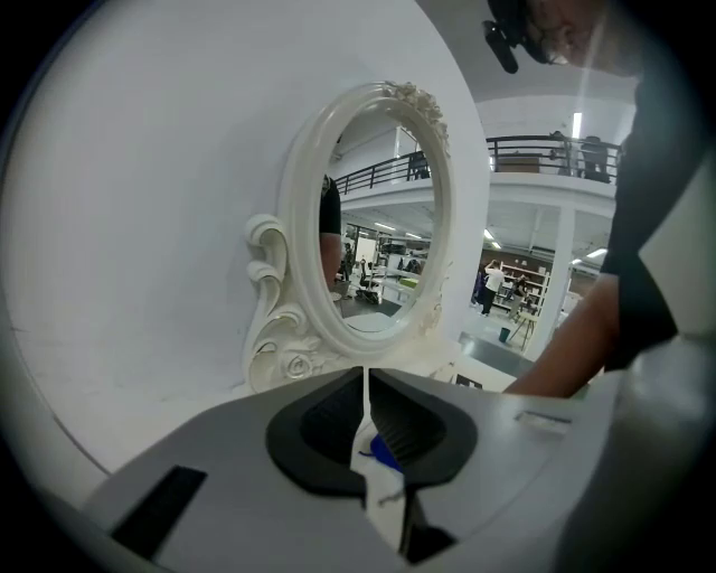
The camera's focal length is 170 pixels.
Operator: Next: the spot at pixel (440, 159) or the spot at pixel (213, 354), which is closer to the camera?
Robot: The spot at pixel (213, 354)
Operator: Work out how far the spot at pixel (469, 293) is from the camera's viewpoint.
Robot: 1030 millimeters
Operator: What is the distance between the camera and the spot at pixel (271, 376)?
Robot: 251 millimeters
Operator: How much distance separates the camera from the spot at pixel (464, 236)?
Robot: 689 millimeters
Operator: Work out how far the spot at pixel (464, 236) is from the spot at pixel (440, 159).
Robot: 388 millimeters
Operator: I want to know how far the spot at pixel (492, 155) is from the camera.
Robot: 2190 millimeters
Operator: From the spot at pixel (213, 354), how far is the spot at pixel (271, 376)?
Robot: 108 millimeters
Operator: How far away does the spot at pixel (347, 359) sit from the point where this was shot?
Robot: 379 millimeters
